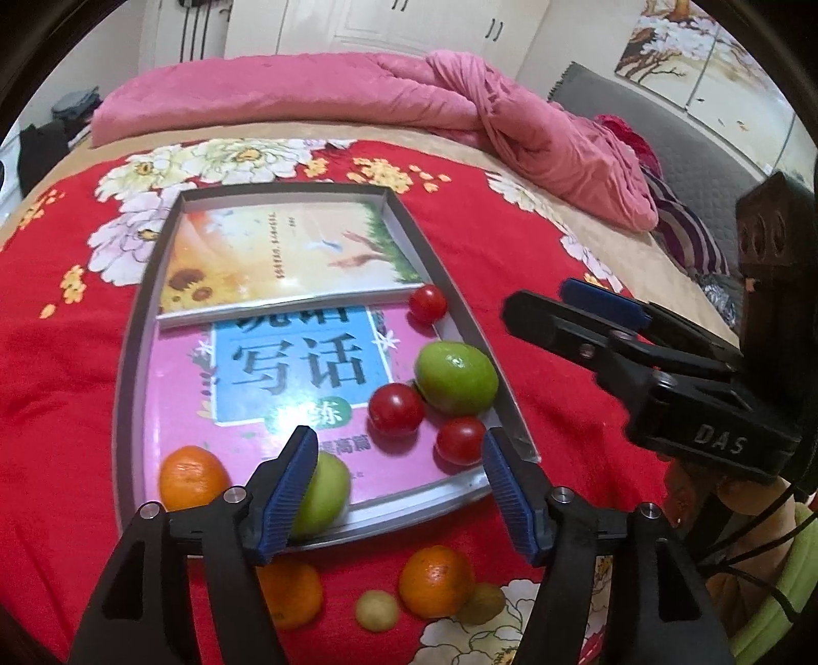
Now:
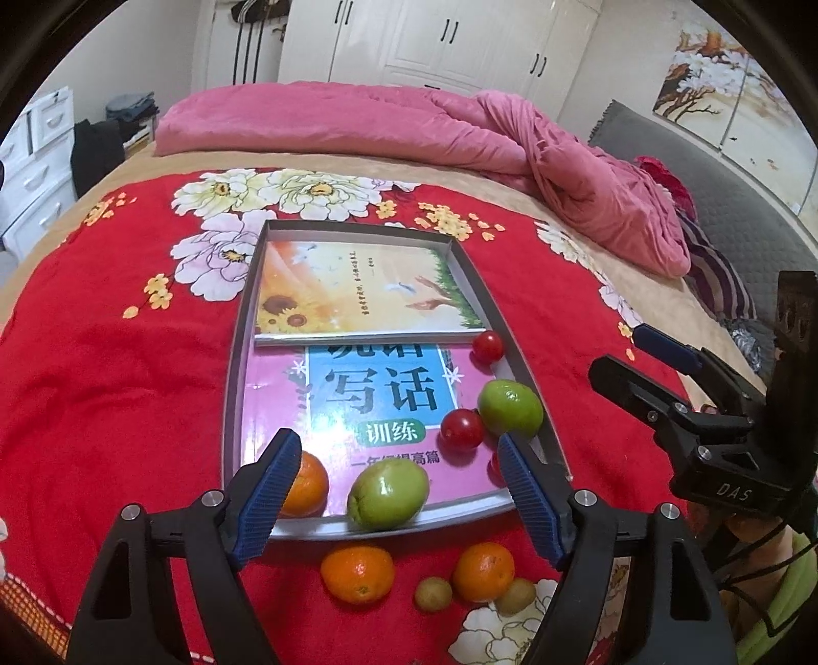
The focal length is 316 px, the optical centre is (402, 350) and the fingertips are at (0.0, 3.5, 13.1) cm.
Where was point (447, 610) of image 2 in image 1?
[396, 627]
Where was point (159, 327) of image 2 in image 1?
[70, 322]
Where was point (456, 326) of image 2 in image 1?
[388, 282]
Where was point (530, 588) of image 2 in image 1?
[499, 593]
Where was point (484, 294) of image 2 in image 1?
[423, 245]
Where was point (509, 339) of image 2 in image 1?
[453, 293]
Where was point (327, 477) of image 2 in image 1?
[227, 476]
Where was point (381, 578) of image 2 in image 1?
[301, 600]
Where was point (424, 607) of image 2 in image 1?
[367, 627]
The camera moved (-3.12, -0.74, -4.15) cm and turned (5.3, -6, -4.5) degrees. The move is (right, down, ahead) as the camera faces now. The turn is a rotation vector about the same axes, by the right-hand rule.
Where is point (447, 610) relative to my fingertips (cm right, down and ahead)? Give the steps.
Same point in image 1: (396, 627)
Lens distortion: too large to triangulate
Depth by eye ≈ 14.8 cm
Right of the camera ≈ 2.8 cm
Down from the camera ≈ 16.4 cm
Offset = (right, down, depth) - fingertips = (2.8, 16.4, 14.8) - (0.0, 3.5, 13.1) = (2.8, 12.9, 1.7) cm
Between the fingers? no
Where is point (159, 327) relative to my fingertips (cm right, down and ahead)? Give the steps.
Same point in image 1: (70, 322)
Lens distortion: too large to triangulate
Depth by eye ≈ 20.6 cm
Right of the camera ≈ -20.4 cm
Down from the camera ≈ -1.9 cm
Offset = (right, down, depth) - fingertips = (-20.4, -1.9, 20.6) - (0.0, 3.5, 13.1) = (-20.4, -5.4, 7.5) cm
Between the fingers? no
